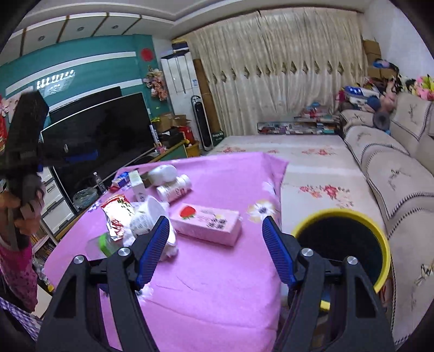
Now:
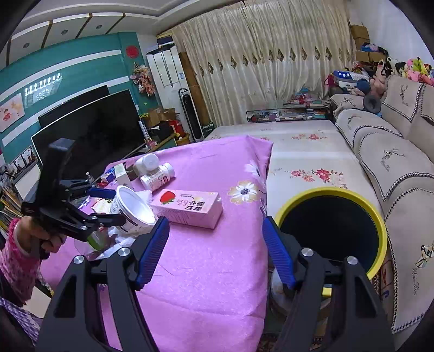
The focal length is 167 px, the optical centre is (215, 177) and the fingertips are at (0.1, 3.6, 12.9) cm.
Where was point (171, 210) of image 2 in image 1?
[192, 225]
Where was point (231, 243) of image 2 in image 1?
[250, 260]
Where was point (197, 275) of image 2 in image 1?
[217, 291]
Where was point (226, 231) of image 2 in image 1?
[245, 249]
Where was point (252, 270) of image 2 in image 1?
[270, 287]
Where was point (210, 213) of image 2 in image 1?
[232, 232]
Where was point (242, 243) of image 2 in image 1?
[260, 261]
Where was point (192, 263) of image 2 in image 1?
[212, 279]
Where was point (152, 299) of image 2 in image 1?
[172, 312]
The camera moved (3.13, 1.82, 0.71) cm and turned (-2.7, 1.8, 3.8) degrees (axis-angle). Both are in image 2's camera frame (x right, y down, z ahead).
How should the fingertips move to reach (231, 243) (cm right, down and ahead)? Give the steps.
Match in image 1: (250, 260)
Lens distortion: too large to triangulate
Depth by eye ≈ 23.1 cm
Right of the camera ≈ 2.3 cm
Down from the camera ≈ 9.6 cm
Offset = (right, down, depth) - fingertips = (2.3, 9.6, 23.1) - (0.1, 3.6, 12.9) = (2.2, 6.0, 10.2) cm
Between the fingers? no
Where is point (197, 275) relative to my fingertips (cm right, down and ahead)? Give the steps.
Match in image 1: (217, 291)
Lens distortion: too large to triangulate
Depth by eye ≈ 19.7 cm
Right of the camera ≈ -2.5 cm
Down from the camera ≈ 13.3 cm
Offset = (right, down, depth) - fingertips = (-2.5, 13.3, 19.7) - (0.1, 3.6, 12.9) = (-2.6, 9.7, 6.8) cm
Between the fingers? no
